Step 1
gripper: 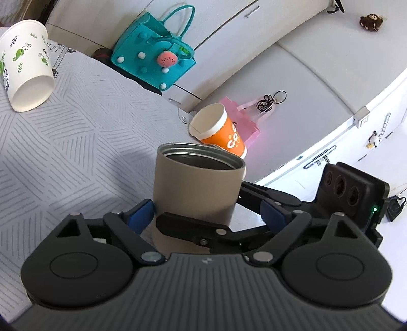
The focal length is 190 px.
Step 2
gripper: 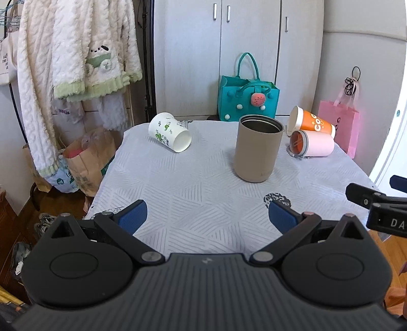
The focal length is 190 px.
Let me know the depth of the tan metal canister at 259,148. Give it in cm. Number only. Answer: 29.2
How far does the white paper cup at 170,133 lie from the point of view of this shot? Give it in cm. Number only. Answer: 38.3
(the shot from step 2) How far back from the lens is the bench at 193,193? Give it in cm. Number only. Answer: 30.6
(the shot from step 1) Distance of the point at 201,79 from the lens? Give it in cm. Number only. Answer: 107.3
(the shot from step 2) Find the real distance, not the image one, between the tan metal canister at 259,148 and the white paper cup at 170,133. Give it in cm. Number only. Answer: 18.5
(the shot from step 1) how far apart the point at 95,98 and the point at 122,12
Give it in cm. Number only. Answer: 62.6
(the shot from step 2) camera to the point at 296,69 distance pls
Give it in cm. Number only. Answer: 101.2
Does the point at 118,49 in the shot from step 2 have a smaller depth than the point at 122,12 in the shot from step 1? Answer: no
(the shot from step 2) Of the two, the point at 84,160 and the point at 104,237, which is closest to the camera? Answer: point at 104,237
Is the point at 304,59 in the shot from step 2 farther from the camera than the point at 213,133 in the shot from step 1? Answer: yes
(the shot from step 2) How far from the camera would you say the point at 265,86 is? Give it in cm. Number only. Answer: 85.2
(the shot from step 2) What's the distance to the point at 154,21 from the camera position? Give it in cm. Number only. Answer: 74.9
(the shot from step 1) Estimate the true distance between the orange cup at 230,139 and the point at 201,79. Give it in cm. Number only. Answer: 80.2
